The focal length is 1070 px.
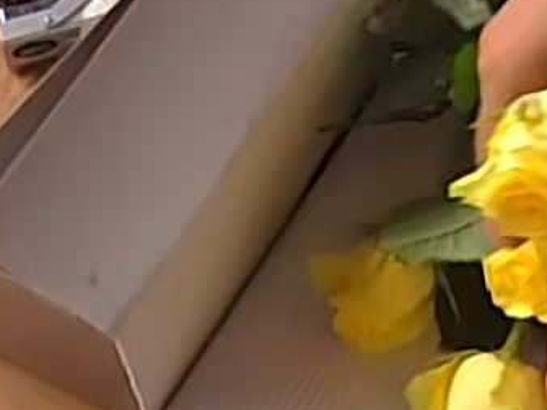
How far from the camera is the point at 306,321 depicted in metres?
0.440

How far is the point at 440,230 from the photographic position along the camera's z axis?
391mm

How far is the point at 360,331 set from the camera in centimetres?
38.6

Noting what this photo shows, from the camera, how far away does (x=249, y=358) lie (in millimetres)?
422

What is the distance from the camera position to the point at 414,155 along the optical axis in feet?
1.477

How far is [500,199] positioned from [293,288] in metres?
0.147

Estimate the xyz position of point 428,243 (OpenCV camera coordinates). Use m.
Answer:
(0.056, 0.014, 0.385)

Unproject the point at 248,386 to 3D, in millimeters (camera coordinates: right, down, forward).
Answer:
(-10, 71, 416)

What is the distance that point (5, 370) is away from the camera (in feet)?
1.660

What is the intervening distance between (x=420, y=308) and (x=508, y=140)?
0.097m

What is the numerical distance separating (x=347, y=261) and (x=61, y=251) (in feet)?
0.363

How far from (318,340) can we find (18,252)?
5.85 inches

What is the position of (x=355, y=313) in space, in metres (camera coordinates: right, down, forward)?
(0.030, 0.039, 0.386)

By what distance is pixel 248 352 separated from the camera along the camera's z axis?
0.423 metres

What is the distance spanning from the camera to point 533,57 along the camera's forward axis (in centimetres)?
33.1

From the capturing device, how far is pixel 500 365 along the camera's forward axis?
0.361 meters
